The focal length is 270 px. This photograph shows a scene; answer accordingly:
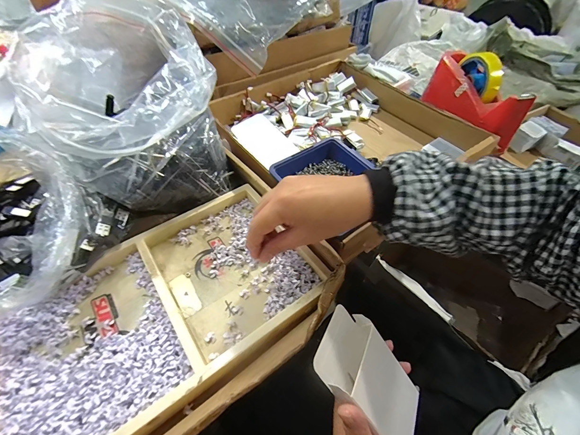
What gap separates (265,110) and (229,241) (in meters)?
0.30

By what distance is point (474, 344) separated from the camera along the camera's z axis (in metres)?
0.63

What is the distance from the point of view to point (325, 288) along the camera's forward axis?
0.931 ft

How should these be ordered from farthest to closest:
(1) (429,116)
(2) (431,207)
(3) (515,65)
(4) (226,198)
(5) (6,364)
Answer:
(3) (515,65) > (1) (429,116) > (4) (226,198) > (5) (6,364) > (2) (431,207)

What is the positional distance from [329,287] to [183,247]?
194mm

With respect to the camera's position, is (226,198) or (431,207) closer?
(431,207)

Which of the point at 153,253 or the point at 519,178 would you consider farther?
the point at 153,253

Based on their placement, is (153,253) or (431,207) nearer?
(431,207)

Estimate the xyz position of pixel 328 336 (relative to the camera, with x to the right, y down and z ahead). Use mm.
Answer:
(34, 107, 240)

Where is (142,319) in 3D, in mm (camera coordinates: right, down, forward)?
(-157, 109, 285)

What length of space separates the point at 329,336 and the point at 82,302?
0.897 ft

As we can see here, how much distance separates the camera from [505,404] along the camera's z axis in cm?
33.7

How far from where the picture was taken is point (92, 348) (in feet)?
0.87

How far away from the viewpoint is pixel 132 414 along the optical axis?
0.23 meters

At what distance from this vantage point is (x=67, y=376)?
0.25 meters

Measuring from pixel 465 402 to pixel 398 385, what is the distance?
0.17m

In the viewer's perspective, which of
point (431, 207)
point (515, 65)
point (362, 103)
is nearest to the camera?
point (431, 207)

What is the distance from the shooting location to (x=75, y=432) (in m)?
0.22

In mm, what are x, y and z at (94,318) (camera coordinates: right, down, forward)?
(-210, 109, 289)

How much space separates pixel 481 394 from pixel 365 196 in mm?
345

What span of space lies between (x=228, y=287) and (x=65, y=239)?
0.18 meters

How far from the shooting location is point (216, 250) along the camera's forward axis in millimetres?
343

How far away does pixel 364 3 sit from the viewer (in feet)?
4.85
